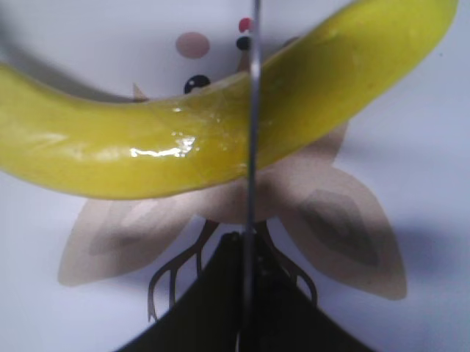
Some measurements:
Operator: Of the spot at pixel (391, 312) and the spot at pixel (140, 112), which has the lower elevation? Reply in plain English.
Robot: The spot at pixel (391, 312) is lower.
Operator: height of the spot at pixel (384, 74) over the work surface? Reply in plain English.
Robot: Its height is 21 millimeters.
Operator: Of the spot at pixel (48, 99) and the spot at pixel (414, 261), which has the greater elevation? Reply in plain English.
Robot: The spot at pixel (48, 99) is higher.
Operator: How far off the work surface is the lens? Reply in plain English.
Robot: It's 141 millimeters up.
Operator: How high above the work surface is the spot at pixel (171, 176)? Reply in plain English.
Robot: It's 29 millimeters up.
